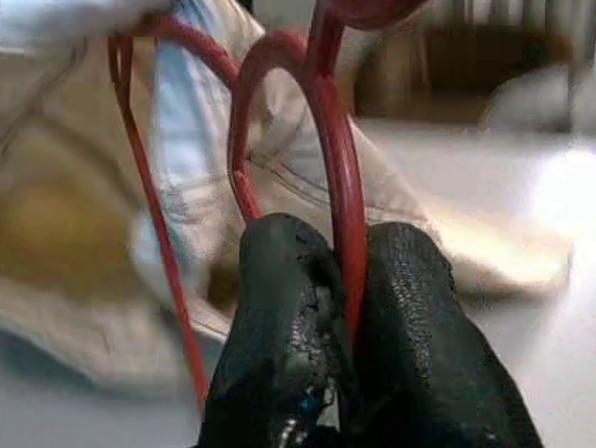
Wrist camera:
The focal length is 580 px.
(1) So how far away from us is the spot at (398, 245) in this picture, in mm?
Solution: 80
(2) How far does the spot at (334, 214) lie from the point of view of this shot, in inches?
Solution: 3.2
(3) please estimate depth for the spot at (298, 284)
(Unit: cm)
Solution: 7.1
